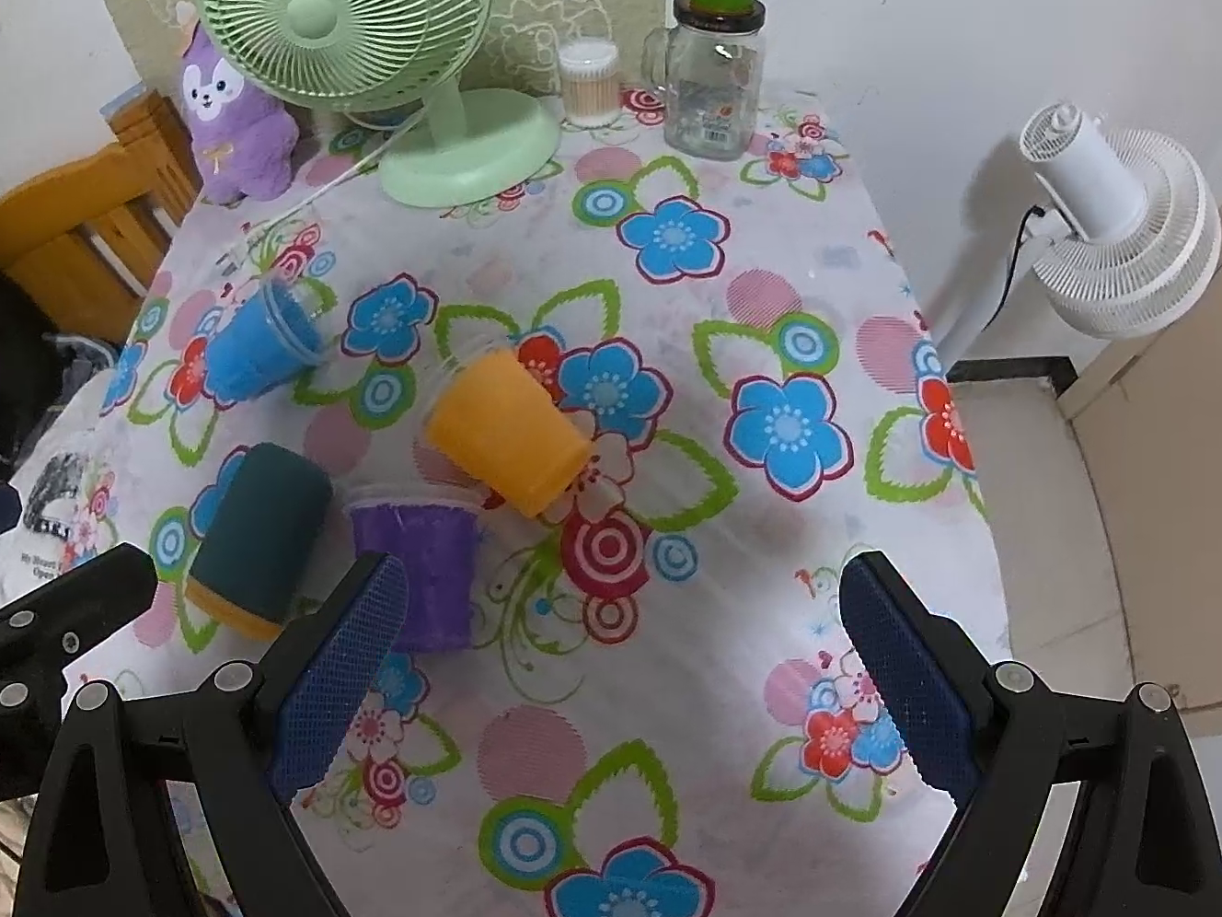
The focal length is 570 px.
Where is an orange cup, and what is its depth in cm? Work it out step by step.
Pixel: (508, 430)
Endpoints: (453, 381), (574, 482)
Size in the image = sqrt((574 - 453)**2 + (482 - 381)**2) = 158 px
Actual size ~ 8.1 cm
Depth = focal length * actual size / size in the image = 570 * 8.1 / 158 = 29.2 cm
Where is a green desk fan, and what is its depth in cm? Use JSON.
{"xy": [351, 11], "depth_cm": 24.9}
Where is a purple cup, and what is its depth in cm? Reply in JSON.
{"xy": [420, 563], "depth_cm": 24.4}
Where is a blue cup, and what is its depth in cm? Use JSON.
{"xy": [259, 347], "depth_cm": 31.9}
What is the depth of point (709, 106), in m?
0.409
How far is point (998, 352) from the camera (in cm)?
107.1
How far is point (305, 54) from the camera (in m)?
0.271
